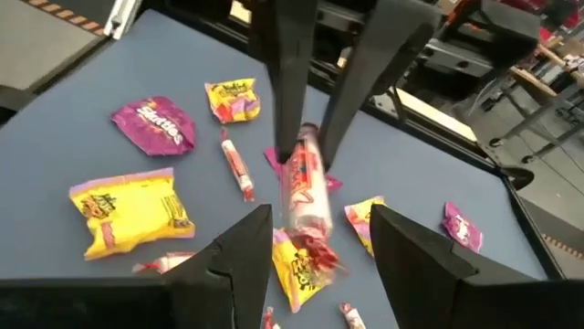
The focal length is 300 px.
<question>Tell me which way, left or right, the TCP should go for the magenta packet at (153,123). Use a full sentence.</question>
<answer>To grasp the magenta packet at (153,123), the jaws have to slide left.</answer>
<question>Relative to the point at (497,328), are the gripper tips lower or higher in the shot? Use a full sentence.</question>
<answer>In the shot, the gripper tips appear higher than the point at (497,328).</answer>
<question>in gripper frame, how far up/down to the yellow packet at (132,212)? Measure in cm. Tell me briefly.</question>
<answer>It's 5.6cm down in the gripper's frame.</answer>
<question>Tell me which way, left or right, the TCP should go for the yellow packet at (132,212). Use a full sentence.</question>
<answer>To grasp the yellow packet at (132,212), the jaws have to slide left.</answer>
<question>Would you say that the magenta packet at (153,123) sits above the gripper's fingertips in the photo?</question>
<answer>Yes.</answer>
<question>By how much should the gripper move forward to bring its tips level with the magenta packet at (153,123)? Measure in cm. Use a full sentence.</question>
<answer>Moving straight along its axis, the tool tip reaches the level of the magenta packet at (153,123) after 20.0cm.</answer>
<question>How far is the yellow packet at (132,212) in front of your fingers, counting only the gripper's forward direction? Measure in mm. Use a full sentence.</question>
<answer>Measured along the approach axis, the fingertips are short of the yellow packet at (132,212) by 101mm.</answer>
